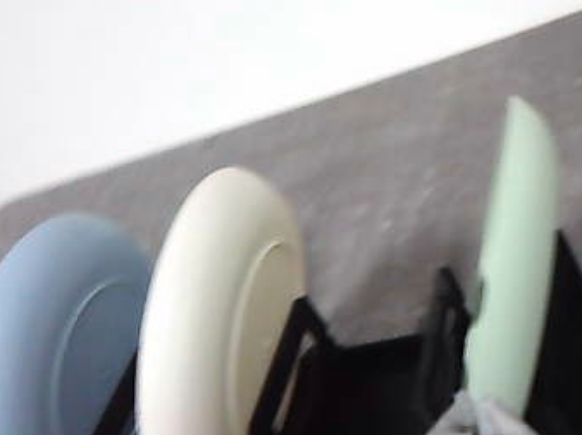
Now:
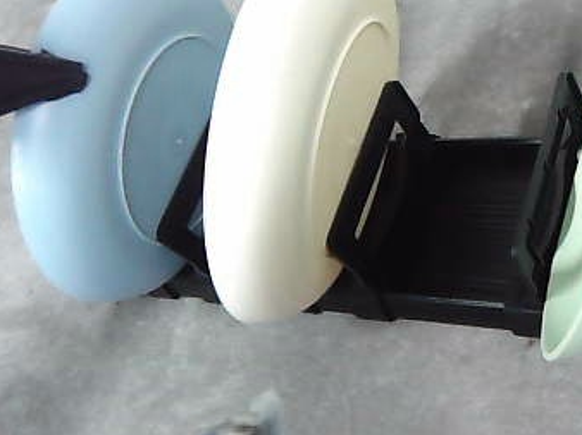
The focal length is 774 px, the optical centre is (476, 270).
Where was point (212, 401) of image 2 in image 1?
out of view
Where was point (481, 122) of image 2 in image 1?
[381, 334]
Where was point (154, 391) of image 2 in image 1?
out of view
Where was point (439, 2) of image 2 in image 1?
[338, 248]
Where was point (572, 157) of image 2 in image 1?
[460, 341]
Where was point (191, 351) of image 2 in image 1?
out of view
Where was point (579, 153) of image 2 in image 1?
[466, 338]
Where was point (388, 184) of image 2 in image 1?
[302, 391]
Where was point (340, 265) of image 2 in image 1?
out of view
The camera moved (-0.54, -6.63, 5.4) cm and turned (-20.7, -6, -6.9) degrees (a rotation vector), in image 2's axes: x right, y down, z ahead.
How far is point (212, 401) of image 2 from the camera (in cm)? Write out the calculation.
Match in image 1: out of view, so can't triangulate
Depth: about 45.7 cm
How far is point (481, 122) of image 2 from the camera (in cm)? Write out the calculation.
Match in image 1: (381, 334)
Lens distortion: small
With the camera's turn undone = (381, 334) rotated by (20.7, 6, 6.9) degrees = (471, 42)
Parallax in y = 42 - 122 = -80 px
Pixels from centre = 42 - 270 = -228 px
Depth = (focal length * move down - pixels from centre * move ahead) / parallax = (774 * (-6.63) - (-228) * 5.4) / (-80) = (-5131.62 - (-1231.2)) / (-80) = -3900.42 / (-80) = 48.8 cm
